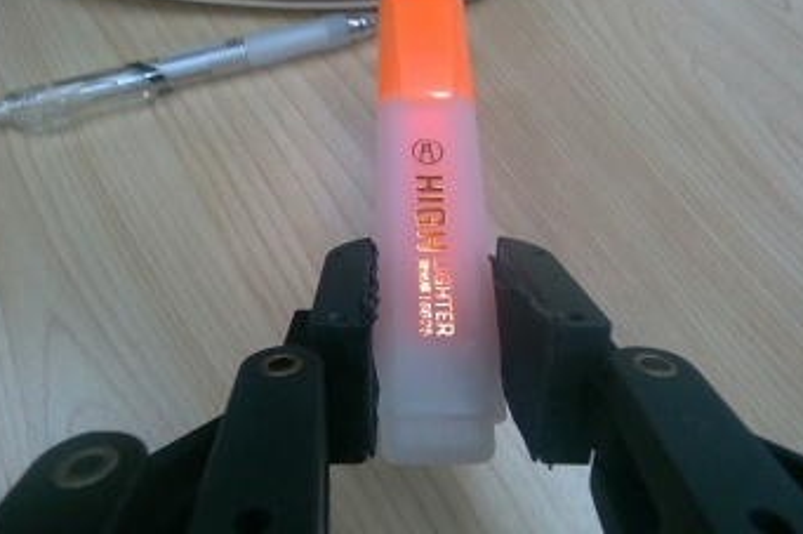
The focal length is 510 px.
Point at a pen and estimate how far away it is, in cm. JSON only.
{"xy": [38, 109], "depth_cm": 18.0}
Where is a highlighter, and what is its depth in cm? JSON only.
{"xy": [441, 412], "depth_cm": 8.0}
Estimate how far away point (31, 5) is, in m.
0.21
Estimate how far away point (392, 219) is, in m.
0.09
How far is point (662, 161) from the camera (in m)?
0.17
